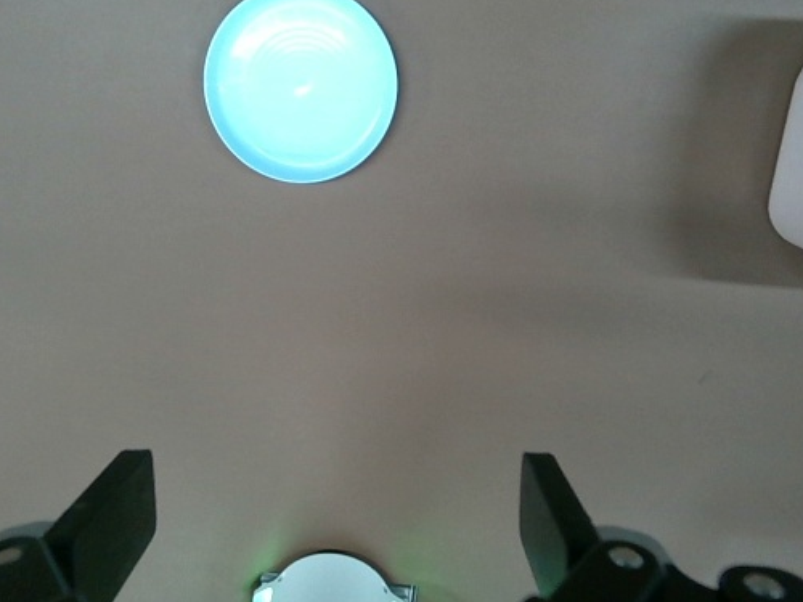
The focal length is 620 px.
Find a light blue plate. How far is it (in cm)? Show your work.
Pixel: (301, 84)
Edge pixels: (230, 13), (370, 152)
Size in the image = √((370 - 230)² + (152 - 13)²) = 197 px
Physical size ≈ 18.5 cm
Depth = focal length × physical size / size in the image = 620 × 18.5 / 197 = 58.2 cm
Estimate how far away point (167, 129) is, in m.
0.62
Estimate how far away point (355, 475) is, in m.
0.71
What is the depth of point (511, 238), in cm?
64.0
